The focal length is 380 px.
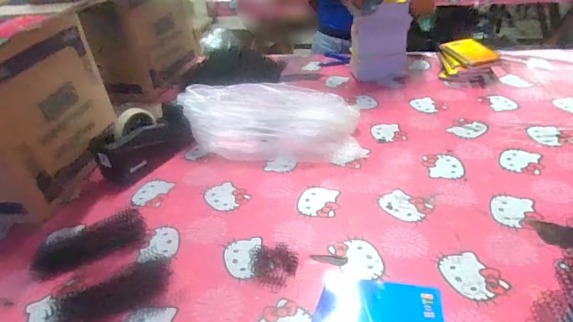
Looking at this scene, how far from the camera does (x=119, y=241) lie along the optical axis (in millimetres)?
651

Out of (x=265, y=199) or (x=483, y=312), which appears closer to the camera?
(x=483, y=312)

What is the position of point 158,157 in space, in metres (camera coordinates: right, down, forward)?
(-0.278, -0.008, 0.832)

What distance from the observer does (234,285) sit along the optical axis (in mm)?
561

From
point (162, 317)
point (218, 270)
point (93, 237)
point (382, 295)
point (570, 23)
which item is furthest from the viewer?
point (570, 23)

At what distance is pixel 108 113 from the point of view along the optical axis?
907mm

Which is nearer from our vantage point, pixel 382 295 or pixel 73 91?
pixel 382 295

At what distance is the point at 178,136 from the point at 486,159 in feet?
2.117

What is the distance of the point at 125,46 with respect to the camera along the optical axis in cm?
102.7

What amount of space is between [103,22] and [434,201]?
2.841 ft

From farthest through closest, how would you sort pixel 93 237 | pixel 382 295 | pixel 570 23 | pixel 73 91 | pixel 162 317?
1. pixel 570 23
2. pixel 73 91
3. pixel 93 237
4. pixel 162 317
5. pixel 382 295

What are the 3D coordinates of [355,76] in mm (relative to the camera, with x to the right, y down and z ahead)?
(206, -252, 1151)

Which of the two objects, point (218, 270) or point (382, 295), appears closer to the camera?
point (382, 295)

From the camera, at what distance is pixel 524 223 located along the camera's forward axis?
2.014ft

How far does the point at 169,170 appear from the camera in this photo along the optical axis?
32.62 inches

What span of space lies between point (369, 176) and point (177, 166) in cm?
41.1

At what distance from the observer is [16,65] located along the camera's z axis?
26.61 inches

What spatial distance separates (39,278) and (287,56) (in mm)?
975

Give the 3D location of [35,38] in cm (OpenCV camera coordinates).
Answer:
(-46.7, -22.9, 71.6)

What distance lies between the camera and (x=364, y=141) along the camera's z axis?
33.44 inches

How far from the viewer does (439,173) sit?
73.3 cm

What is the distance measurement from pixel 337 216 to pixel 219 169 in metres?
0.288

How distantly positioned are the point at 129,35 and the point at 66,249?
2.057ft
